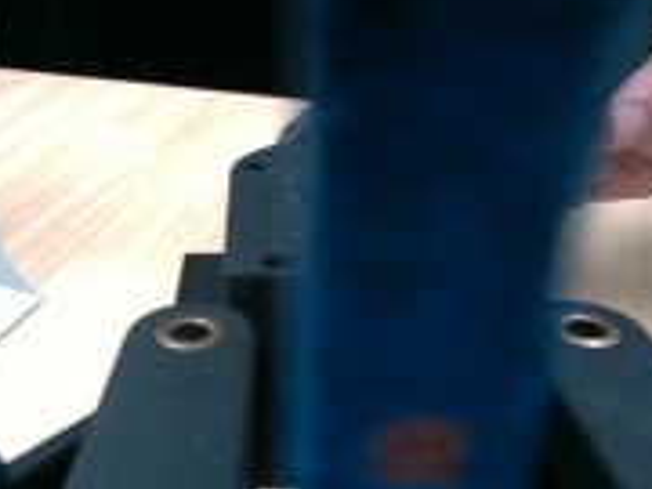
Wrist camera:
At what distance from the camera does the spot at <548, 114> appear?

4.3cm.

Quick one: the spot at <494, 74> or the spot at <621, 295>, which is farther out from the camera?

It would be the spot at <621, 295>.

how far between the spot at <30, 469> and the spot at <494, 74>

The distance is about 5.1cm.

From the spot at <237, 429>, how far is the spot at <393, 393>?

The distance is about 1.4cm.

